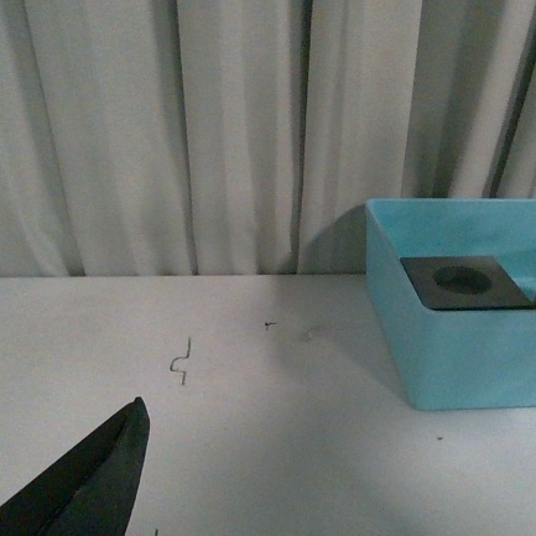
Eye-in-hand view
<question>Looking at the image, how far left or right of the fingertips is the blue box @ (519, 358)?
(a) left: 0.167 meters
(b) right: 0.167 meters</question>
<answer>b</answer>
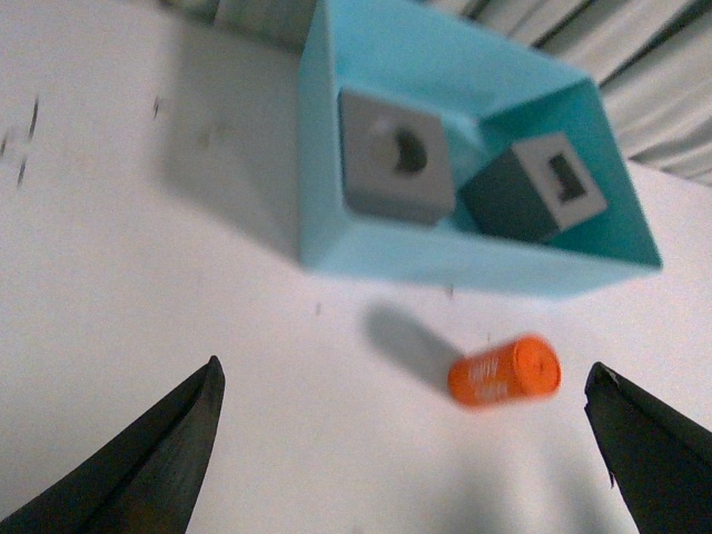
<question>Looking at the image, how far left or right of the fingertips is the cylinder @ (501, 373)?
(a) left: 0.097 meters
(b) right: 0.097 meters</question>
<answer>b</answer>
